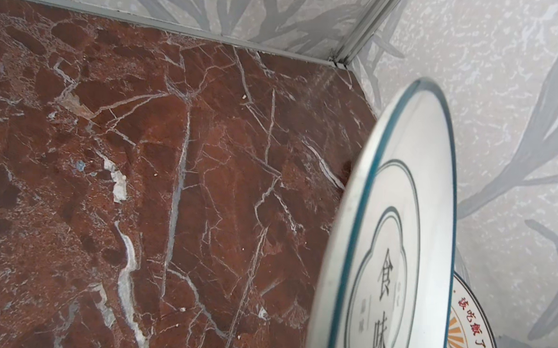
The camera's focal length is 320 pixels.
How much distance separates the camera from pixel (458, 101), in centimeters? 53.7 cm
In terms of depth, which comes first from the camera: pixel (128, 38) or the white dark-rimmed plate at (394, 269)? the white dark-rimmed plate at (394, 269)
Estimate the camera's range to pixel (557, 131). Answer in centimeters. 42.6 cm
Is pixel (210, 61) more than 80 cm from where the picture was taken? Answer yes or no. no
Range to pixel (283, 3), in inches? 23.1 in
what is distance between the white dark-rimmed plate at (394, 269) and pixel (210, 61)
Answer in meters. 0.402 m
